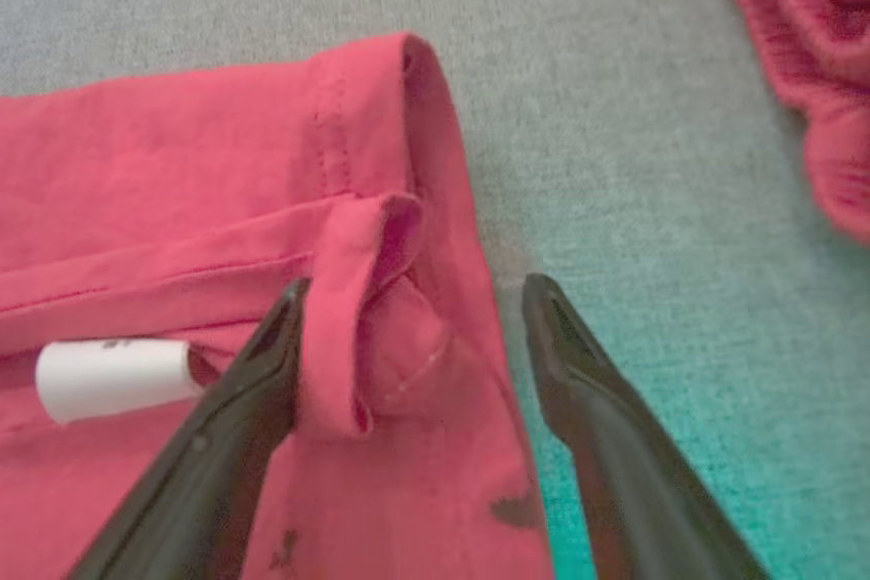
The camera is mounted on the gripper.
[request] Set the gripper width for the small white tag: how wide is it?
[reply] 14 mm
[request] depth of the small white tag
A) 88 mm
B) 41 mm
[reply] A
